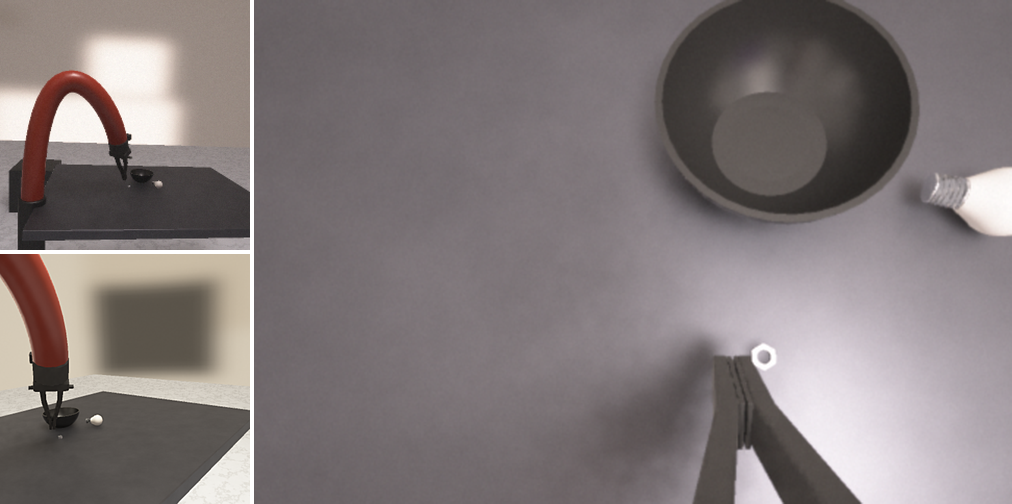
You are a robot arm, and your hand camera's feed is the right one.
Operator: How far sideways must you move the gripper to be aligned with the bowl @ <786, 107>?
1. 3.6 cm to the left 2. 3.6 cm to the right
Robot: 2
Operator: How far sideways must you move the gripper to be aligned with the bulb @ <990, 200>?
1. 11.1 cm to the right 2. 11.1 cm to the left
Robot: 1
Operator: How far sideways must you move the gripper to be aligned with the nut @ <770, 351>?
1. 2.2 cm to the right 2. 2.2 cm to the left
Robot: 1
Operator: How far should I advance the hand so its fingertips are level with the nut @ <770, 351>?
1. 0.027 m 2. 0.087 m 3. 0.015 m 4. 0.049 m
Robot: 1
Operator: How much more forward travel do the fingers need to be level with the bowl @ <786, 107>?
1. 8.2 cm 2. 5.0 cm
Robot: 1
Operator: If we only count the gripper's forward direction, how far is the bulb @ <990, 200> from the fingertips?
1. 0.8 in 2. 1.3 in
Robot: 2
